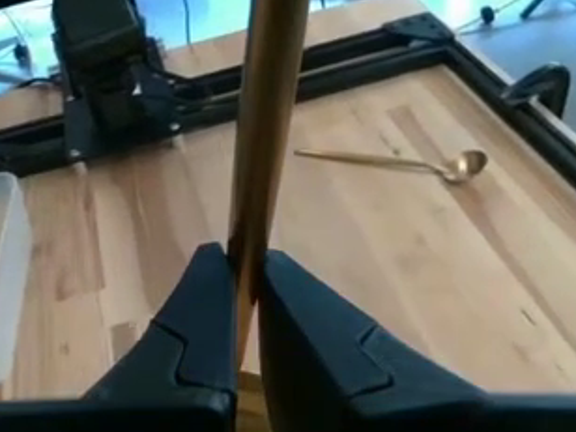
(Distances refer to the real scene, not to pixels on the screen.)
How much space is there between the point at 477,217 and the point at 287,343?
0.482 metres

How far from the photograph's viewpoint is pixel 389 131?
0.621 metres

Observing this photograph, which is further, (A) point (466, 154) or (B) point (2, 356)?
(A) point (466, 154)

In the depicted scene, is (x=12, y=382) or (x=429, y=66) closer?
(x=12, y=382)

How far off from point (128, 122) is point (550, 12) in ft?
7.115

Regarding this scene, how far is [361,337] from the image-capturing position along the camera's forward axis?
74mm

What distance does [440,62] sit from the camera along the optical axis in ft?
2.274

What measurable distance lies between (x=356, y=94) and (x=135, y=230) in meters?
0.285

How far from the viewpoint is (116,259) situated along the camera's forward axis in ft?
1.734

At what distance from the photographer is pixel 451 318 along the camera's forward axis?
0.472 metres

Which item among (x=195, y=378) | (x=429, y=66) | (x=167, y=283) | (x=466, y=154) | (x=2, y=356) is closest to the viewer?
(x=195, y=378)

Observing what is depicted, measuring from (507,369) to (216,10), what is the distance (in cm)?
232.2

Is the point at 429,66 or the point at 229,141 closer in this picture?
the point at 229,141

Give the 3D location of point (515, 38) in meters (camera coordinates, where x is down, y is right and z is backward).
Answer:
(-0.639, 0.801, -2.244)

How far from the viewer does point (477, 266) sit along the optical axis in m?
0.502

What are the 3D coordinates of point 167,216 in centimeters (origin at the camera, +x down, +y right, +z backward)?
(0.0, -11.4, -56.1)

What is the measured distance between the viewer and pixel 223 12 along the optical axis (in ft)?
8.190

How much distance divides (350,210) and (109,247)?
0.220 m

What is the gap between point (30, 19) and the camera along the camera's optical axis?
2.411m

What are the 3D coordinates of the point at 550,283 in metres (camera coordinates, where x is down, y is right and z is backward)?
(0.049, 0.193, -0.488)

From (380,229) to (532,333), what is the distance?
13.8 centimetres

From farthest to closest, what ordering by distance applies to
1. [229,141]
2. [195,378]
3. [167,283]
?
[229,141] > [167,283] > [195,378]

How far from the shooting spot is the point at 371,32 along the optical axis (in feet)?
2.356
